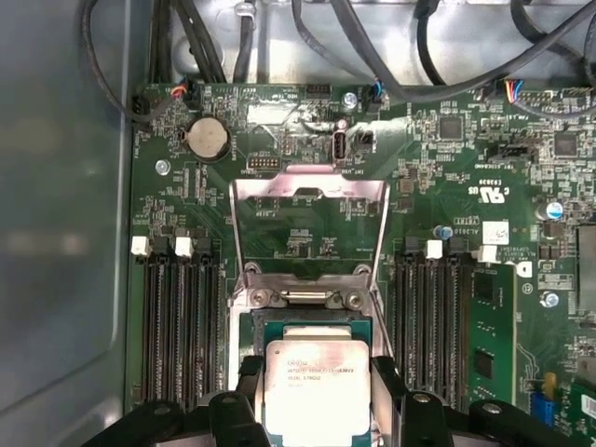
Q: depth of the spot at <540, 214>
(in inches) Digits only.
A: 7.1
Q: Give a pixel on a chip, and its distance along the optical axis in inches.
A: <317, 396>, 6.0 inches
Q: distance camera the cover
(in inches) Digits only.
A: 5.5
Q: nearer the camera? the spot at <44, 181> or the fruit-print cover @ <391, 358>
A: fruit-print cover not visible
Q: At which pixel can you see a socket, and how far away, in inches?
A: <251, 332>, 7.1 inches
